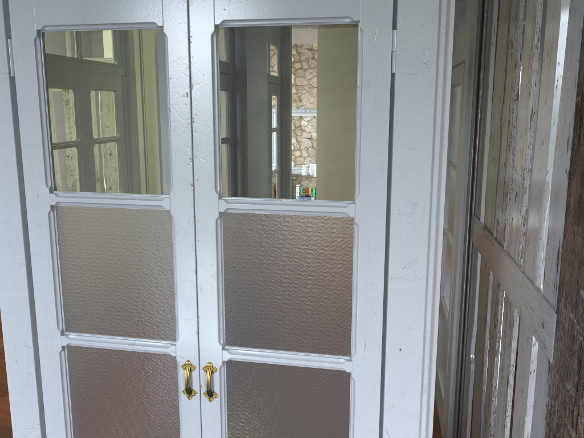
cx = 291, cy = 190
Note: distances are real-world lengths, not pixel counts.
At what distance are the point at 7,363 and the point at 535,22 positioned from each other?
6.05 feet

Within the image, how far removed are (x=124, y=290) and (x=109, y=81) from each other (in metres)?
0.59

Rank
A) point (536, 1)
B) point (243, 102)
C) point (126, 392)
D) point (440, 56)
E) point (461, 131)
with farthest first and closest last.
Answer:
point (461, 131)
point (126, 392)
point (536, 1)
point (243, 102)
point (440, 56)

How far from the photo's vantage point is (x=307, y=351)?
139cm

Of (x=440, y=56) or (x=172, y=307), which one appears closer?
(x=440, y=56)

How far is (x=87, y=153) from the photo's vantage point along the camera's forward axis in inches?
55.6

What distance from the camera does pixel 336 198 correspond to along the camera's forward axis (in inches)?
51.5

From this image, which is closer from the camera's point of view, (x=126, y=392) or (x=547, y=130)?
(x=547, y=130)

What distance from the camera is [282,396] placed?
4.69ft

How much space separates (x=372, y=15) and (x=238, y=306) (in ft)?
2.76

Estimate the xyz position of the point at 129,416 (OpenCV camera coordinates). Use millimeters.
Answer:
(-494, 685, 1532)

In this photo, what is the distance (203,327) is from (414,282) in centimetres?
59

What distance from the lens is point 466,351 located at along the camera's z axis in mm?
2302

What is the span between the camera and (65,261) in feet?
4.87

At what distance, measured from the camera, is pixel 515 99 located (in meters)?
1.60

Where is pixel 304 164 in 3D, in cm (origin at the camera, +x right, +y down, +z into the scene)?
(3, -7, 131)

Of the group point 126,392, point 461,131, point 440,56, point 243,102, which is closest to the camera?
point 440,56

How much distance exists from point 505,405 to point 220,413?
89 cm

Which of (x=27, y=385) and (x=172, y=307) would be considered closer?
(x=172, y=307)

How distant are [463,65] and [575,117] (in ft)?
5.00

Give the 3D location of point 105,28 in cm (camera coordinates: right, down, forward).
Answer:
(-50, -43, 134)

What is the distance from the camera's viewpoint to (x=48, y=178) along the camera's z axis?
4.72 feet

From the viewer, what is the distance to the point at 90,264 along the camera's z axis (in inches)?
57.9
